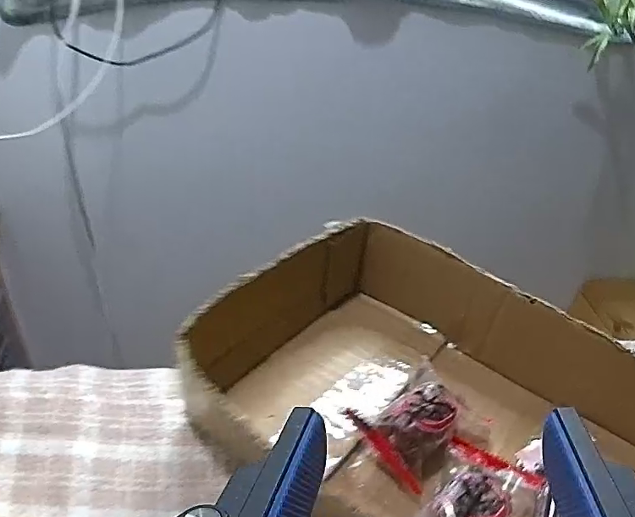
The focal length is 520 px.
whats closer to the camera pixel x=23, y=333 or pixel x=300, y=431
pixel x=300, y=431
Where along the depth axis is pixel x=527, y=366, counting from the camera? (Unit: millimetres) No need to be exact. Digits only.
301
Camera-to-pixel x=335, y=339 range? (Unit: millimetres) No need to be exact. Digits only.
326
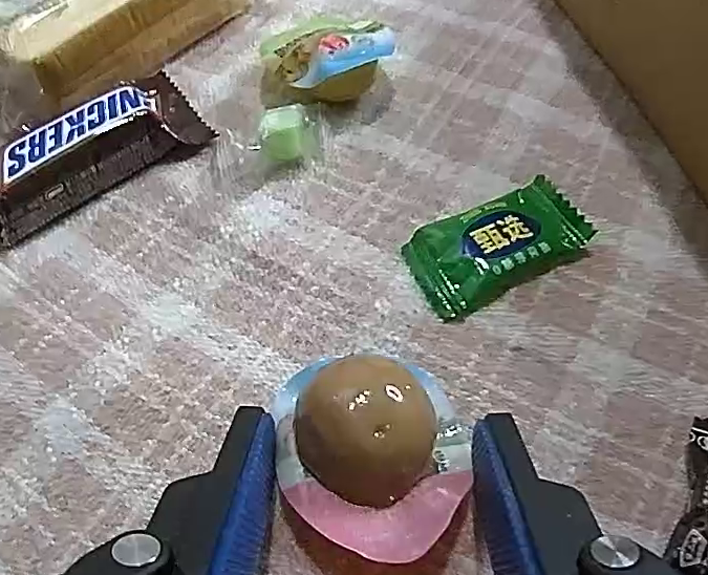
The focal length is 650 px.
whats closer to the camera pixel x=409, y=18 or pixel x=198, y=257
pixel x=198, y=257
Where along the depth axis is pixel x=488, y=405, counting from the camera? (Unit: millimetres) No need to be exact. Digits only.
137
Camera-to-pixel x=286, y=324 range? (Unit: millimetres) No need to be exact. Digits only.
152
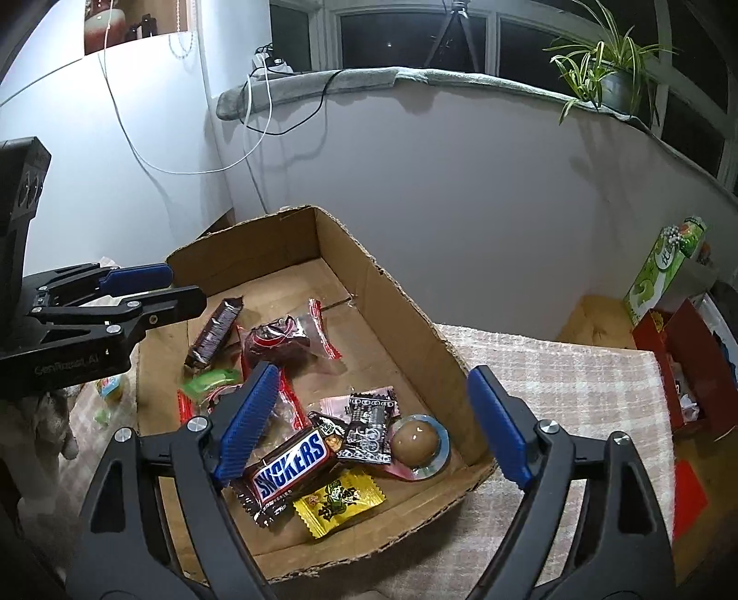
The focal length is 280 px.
whats closer to the camera pixel x=312, y=303 or pixel x=342, y=65
pixel x=312, y=303
Where along the depth axis is pixel x=506, y=107, counting from the camera? (Unit: millimetres) No need to be exact. Digits only.
380
Camera-to-pixel x=598, y=402 range? (Unit: millimetres) No need to be exact. Digits only.
159
